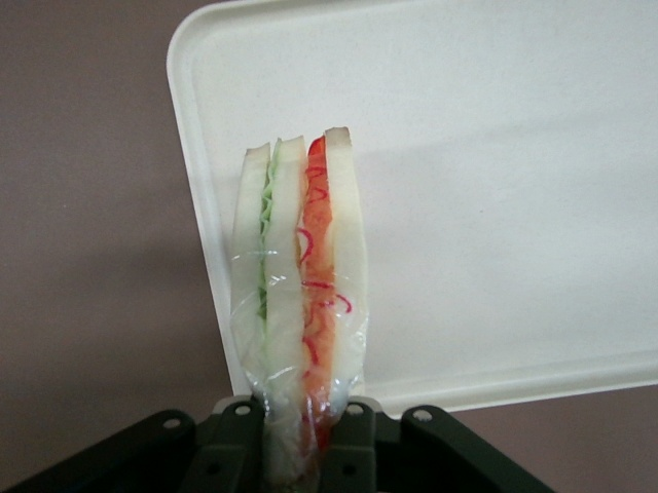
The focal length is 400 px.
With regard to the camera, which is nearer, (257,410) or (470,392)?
(257,410)

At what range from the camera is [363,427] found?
0.109m

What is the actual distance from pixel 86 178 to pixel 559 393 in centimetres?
34.6

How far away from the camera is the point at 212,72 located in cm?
23.5

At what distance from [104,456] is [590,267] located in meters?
0.280

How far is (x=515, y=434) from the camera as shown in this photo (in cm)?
28.3

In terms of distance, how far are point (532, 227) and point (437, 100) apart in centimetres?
10.1

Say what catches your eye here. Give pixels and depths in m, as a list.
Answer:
- wedge [299,298]: 0.142 m

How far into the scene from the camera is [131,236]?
25.7 centimetres

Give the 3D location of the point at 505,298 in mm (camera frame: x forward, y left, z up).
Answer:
(262, -115, -31)

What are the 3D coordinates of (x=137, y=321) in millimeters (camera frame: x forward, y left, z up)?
(268, 131, -47)

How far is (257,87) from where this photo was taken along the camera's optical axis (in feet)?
0.779

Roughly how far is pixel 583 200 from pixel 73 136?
321 mm

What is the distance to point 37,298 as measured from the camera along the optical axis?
10.41 inches

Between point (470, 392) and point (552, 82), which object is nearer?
point (552, 82)

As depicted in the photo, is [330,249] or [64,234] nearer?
[330,249]

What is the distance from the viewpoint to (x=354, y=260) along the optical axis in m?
0.153

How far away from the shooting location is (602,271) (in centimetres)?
25.9
